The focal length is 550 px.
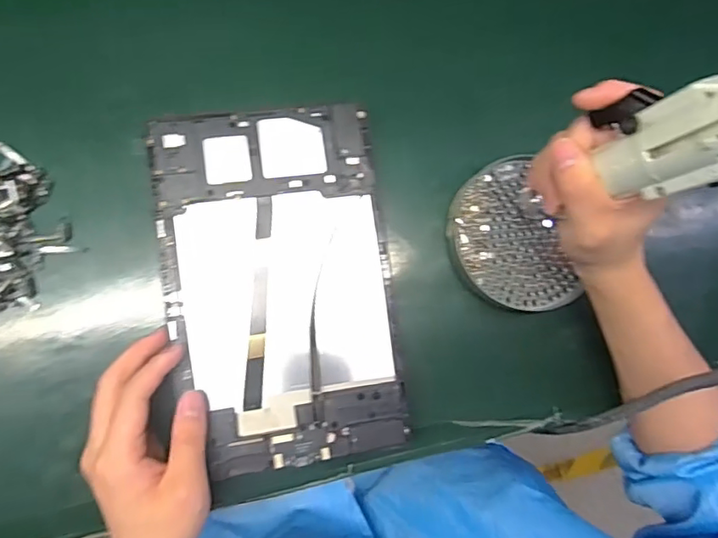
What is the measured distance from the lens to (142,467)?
1.053 feet

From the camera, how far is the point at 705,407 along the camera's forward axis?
0.38 metres

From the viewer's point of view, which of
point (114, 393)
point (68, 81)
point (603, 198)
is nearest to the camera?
point (603, 198)

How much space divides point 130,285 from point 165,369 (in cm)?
7.7

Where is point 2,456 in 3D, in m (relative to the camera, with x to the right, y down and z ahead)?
(-0.240, 0.127, 0.373)

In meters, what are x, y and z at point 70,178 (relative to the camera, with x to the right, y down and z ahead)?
(-0.204, -0.064, 0.391)

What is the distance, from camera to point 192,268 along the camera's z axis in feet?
1.22

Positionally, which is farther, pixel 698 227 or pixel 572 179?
pixel 698 227

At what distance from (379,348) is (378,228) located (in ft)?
0.28

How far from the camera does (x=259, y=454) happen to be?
36.4 cm

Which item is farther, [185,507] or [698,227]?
[698,227]

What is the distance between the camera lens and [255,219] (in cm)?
37.9

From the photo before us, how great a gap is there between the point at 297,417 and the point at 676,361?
25.3 cm

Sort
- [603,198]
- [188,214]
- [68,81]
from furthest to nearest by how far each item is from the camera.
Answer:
[68,81], [188,214], [603,198]

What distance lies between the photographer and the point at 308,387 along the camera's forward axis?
371 millimetres

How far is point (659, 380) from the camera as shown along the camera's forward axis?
36.3cm

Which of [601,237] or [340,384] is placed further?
[340,384]

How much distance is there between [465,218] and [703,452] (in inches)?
8.62

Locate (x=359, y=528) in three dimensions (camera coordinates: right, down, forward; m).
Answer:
(0.000, 0.199, 0.424)

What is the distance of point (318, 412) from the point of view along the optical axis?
0.37 metres

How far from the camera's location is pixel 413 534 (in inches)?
16.02

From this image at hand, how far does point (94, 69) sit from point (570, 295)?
404mm

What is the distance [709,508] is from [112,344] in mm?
410
